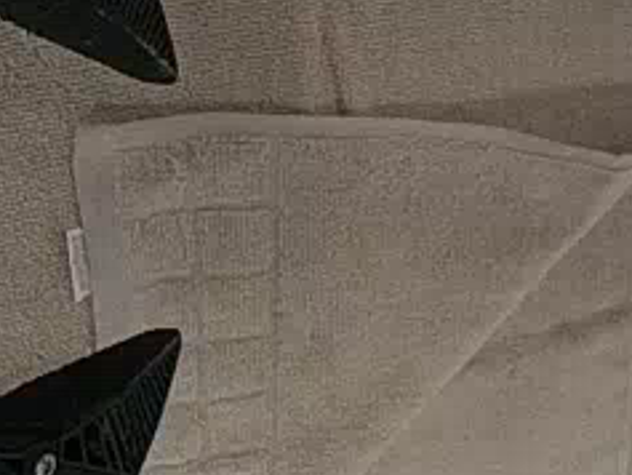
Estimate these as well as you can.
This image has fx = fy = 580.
How far is the surface at 473,324 from me, looking through this camera? Give it in m. Answer in a sentence.
The image puts the surface at 473,324 at a depth of 0.286 m.
distance from the surface at 169,212 to the small label at 78,268? Give it in m. Answer in a sentence.
The surface at 169,212 and the small label at 78,268 are 0.040 m apart.
Estimate depth: the small label at 78,268. Give it in m. Answer in a sentence.
The z-distance from the camera to the small label at 78,268 is 0.238 m.
